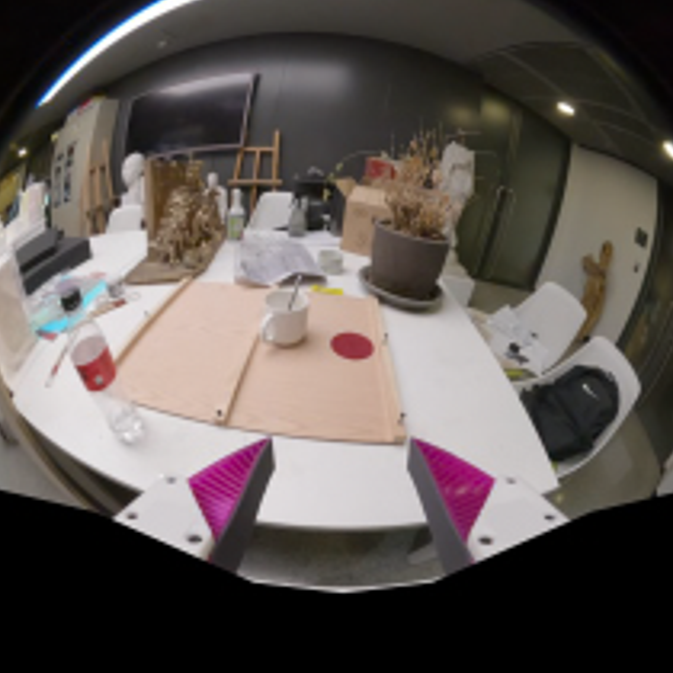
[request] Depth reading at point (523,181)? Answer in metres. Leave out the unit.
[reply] 2.488
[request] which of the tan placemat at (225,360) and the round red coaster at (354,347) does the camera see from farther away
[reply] round red coaster
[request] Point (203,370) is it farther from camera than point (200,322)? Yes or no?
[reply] No.
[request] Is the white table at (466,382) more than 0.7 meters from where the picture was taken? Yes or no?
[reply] No.
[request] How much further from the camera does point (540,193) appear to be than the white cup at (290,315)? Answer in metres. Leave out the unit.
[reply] 2.069
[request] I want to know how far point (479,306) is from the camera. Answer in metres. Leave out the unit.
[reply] 2.695
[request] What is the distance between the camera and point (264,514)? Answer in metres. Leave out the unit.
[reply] 0.287
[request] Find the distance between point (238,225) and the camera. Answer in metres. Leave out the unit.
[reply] 0.996
